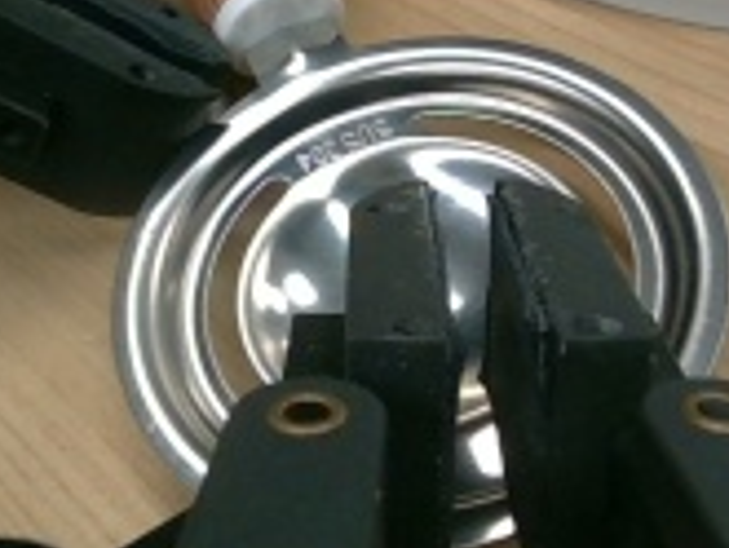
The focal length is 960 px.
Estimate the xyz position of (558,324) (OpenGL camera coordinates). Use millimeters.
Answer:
(15, -4, -75)

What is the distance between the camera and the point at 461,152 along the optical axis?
0.393 ft

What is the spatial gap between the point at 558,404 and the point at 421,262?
19mm

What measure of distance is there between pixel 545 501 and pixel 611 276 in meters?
0.020

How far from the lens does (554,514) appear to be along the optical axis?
3.05 inches

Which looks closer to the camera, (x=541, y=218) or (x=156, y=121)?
(x=541, y=218)

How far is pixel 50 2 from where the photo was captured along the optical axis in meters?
0.130

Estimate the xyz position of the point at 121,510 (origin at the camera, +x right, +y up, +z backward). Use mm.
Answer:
(-27, -26, -110)

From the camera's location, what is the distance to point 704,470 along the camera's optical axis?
0.063 m

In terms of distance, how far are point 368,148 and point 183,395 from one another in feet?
0.128

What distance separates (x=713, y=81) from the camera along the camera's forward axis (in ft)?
0.445

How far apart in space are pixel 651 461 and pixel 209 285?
2.52 inches

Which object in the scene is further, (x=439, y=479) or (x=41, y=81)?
(x=41, y=81)

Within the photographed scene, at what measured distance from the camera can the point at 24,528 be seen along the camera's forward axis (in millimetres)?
121

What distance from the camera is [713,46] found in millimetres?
139

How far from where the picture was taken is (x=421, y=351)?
7.5 cm

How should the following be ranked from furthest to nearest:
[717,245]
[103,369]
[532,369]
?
[103,369] > [717,245] > [532,369]

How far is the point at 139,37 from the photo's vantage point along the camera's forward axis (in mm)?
126

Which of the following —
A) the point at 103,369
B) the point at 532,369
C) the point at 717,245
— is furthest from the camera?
the point at 103,369

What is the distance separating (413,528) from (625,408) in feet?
0.064

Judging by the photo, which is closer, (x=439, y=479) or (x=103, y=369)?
(x=439, y=479)

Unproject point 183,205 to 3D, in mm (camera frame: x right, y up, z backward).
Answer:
(-21, 8, -115)
